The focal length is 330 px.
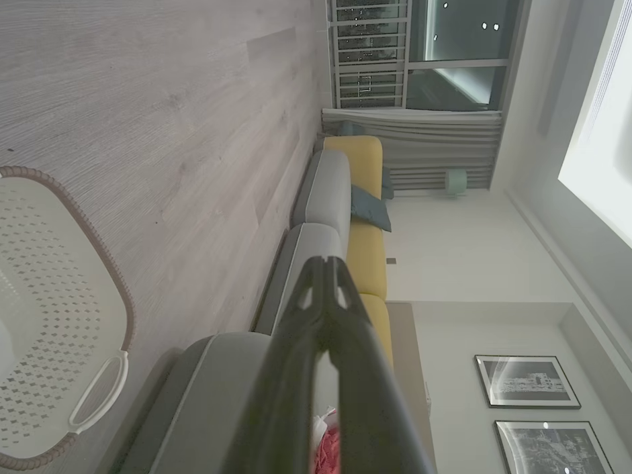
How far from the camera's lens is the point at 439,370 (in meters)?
2.56

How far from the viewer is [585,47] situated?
302.4 centimetres

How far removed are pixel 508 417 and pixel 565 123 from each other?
3096 mm

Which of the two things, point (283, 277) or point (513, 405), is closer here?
point (283, 277)

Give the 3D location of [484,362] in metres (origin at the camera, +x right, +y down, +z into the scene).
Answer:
(1.362, 1.022, 2.600)

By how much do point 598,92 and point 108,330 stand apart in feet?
13.29

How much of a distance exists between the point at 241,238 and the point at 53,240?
3.077 feet

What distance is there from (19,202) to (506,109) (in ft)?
14.97

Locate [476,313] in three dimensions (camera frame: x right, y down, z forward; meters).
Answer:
(1.411, 0.673, 2.833)

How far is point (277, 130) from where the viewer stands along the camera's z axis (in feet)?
6.36

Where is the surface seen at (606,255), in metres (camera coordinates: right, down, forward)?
(2.635, 0.172, 2.777)

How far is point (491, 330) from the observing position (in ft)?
9.31

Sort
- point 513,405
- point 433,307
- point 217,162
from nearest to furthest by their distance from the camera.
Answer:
point 217,162
point 513,405
point 433,307

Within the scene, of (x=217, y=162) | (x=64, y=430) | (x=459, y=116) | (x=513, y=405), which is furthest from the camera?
(x=459, y=116)

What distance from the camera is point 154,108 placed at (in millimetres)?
791

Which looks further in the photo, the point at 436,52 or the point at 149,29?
the point at 436,52

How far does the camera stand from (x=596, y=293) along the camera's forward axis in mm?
2791

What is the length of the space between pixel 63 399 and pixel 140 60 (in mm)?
686

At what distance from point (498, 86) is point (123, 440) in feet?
16.36

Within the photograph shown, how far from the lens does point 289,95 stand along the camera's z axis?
2.23 m

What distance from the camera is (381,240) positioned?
294.3cm

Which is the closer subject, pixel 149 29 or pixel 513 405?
pixel 149 29

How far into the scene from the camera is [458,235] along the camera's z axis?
3.54 metres
